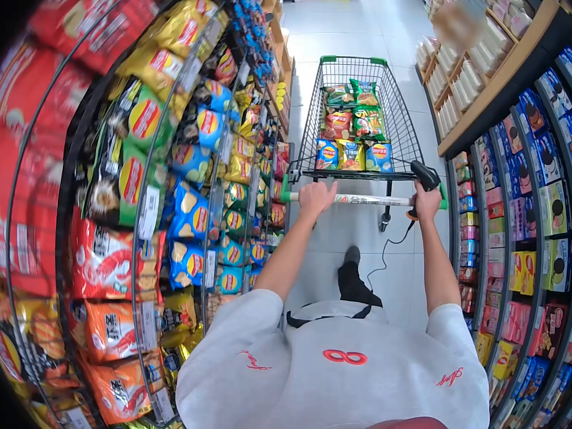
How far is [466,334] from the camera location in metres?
0.238

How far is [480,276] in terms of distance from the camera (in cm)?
94.3

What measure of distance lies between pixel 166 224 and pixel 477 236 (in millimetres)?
1753

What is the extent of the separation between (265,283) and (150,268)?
0.236 m

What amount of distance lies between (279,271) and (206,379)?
11.39 inches

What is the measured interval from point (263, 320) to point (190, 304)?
0.414m

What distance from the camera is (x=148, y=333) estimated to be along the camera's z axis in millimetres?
323

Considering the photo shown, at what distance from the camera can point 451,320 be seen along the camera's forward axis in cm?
27.0

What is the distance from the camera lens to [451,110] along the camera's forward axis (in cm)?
116.7

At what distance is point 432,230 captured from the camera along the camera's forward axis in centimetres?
46.8

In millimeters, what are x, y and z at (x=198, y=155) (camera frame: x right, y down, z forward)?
(-288, -192, 666)

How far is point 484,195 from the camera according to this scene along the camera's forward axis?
96.4 centimetres

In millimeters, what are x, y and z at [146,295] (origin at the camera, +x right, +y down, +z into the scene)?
(-279, 158, 350)

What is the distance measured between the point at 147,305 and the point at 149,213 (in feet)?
0.574

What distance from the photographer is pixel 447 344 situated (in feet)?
0.767

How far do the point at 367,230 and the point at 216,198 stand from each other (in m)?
1.196

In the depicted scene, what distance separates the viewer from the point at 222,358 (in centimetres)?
22.3

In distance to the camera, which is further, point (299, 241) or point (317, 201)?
point (317, 201)

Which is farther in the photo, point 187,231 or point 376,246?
point 376,246

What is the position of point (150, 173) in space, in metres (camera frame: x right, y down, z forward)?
(-0.262, -0.077, 0.359)
